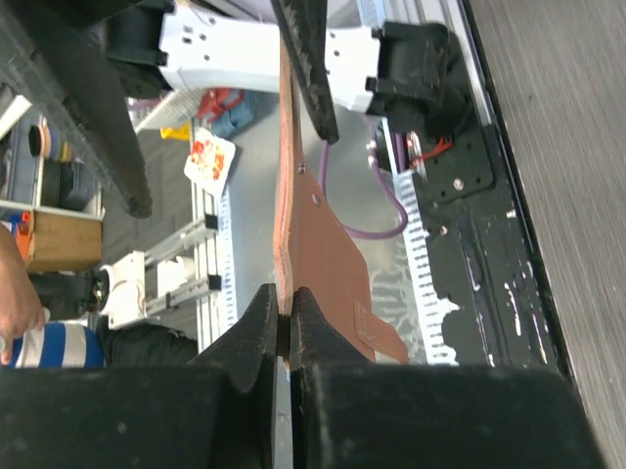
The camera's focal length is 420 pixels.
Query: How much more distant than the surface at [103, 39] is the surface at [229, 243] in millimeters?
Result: 392
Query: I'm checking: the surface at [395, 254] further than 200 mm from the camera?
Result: yes
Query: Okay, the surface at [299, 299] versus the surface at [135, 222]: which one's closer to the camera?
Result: surface at [299, 299]
